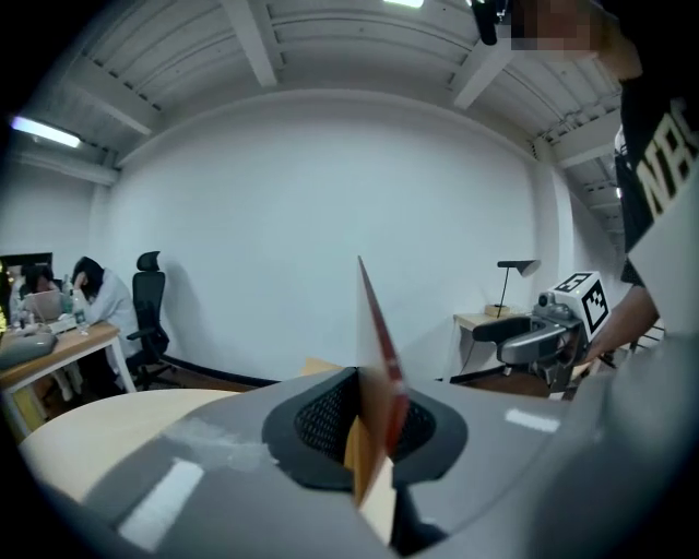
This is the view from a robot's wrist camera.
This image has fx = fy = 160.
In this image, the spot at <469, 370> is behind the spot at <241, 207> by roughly 30.7 cm.
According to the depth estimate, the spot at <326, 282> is 114.7 cm from the camera.
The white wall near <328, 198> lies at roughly 107.0 cm from the camera.
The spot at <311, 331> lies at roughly 118.7 cm from the camera.
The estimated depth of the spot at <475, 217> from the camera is 114.6 cm.
